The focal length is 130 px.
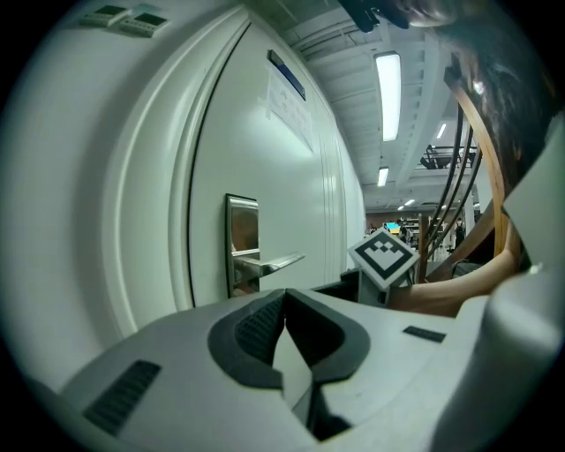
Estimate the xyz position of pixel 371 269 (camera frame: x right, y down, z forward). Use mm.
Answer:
(93, 47, 123)

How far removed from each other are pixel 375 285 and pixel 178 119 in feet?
1.077

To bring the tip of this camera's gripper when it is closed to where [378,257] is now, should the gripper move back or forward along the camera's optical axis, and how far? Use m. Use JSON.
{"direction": "forward", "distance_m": 0.020}

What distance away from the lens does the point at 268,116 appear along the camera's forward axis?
0.307 meters

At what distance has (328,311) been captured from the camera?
69 mm

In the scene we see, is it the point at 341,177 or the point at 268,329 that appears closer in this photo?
the point at 268,329

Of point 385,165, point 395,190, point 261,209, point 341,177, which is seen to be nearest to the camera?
point 261,209

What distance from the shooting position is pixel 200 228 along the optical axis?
0.591 feet

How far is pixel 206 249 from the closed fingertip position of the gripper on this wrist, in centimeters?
14.8

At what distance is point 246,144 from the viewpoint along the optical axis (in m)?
0.252

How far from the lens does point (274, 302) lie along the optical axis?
0.088 metres

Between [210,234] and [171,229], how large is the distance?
5.8 centimetres

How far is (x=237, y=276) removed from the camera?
21.6cm

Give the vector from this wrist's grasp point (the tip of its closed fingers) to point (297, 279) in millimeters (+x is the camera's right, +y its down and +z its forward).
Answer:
(38, 118, 295)

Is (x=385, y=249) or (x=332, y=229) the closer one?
(x=385, y=249)

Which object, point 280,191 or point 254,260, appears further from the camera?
point 280,191

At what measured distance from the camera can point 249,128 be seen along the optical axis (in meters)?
0.256

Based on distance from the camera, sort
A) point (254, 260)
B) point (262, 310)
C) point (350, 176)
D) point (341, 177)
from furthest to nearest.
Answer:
point (350, 176) → point (341, 177) → point (254, 260) → point (262, 310)

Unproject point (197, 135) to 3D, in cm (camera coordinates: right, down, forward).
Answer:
(-13.8, -14.5, 16.8)

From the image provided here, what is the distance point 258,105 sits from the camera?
0.274 m

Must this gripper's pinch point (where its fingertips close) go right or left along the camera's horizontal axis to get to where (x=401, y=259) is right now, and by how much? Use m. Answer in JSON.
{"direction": "right", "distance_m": 0.121}

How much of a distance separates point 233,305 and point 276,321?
3.8 centimetres

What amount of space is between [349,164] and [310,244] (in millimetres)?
1678

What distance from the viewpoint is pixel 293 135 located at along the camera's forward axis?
0.410 m

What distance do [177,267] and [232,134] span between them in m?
0.251

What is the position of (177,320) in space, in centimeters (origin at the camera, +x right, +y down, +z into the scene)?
(-5.7, 5.1, 5.1)

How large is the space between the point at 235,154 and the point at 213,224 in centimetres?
14.1
